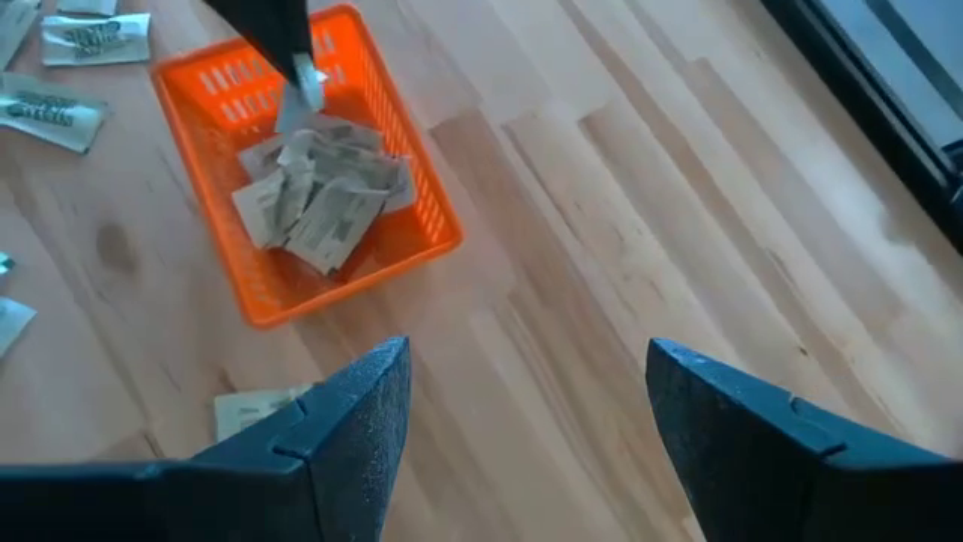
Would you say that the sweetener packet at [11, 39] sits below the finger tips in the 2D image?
No.
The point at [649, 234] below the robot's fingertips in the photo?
No.
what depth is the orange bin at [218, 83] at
The camera is 27.2 centimetres from the orange bin.
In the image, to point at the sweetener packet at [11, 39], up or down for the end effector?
Go up.
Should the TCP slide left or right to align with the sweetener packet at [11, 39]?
Going by the photo, left.
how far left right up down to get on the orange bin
16.2 centimetres left and 5.9 centimetres up, roughly.
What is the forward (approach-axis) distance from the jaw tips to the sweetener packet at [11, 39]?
Around 23.4 centimetres forward.
